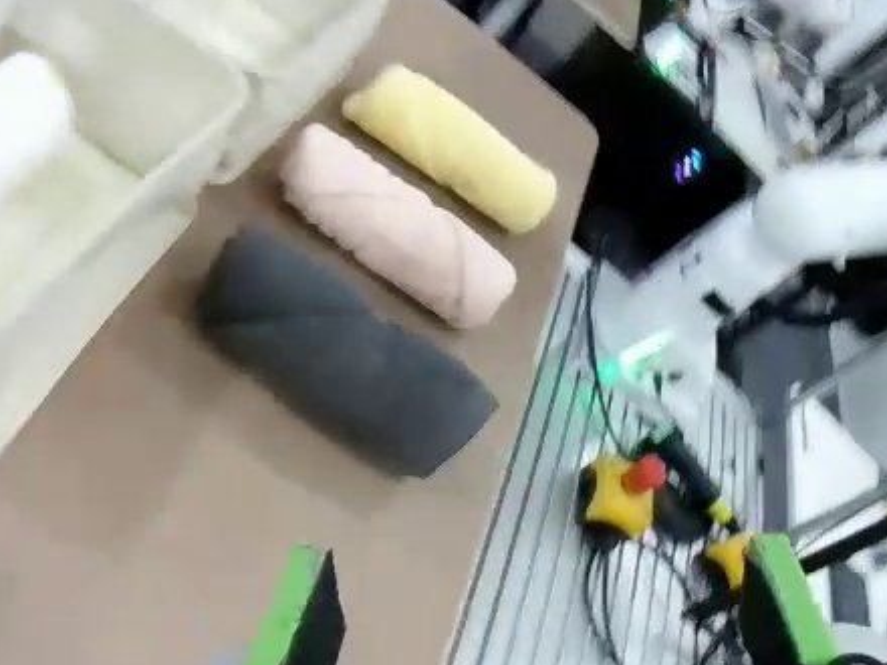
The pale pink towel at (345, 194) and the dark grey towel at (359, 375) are 172 millimetres apart.
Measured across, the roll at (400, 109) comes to 80 millimetres.
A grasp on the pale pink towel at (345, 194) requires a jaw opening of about 77 millimetres.
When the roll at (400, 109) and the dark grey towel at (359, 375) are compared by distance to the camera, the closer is the dark grey towel.
